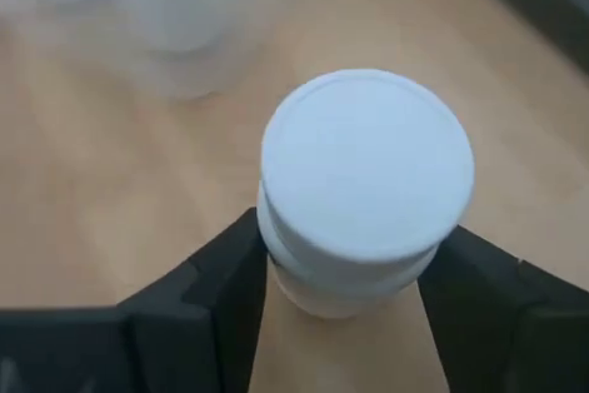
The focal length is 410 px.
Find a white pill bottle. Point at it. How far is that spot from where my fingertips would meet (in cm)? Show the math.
Where the fingertips would meet: at (335, 241), depth: about 10.9 cm
White pill bottle: at (367, 160), depth: about 7.2 cm
Ahead = object depth - fingertip depth = 7.2 - 10.9 = -3.7 cm
Right of the fingertips: about 0.2 cm
Down from the fingertips: about -2.0 cm
Total distance = sqrt(ahead^2 + right^2 + down^2) = sqrt((-3.7)^2 + 0.2^2 + (-2.0)^2) = 4.2 cm
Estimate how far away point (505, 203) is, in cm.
13.5
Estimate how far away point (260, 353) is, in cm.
11.4
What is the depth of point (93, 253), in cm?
12.2
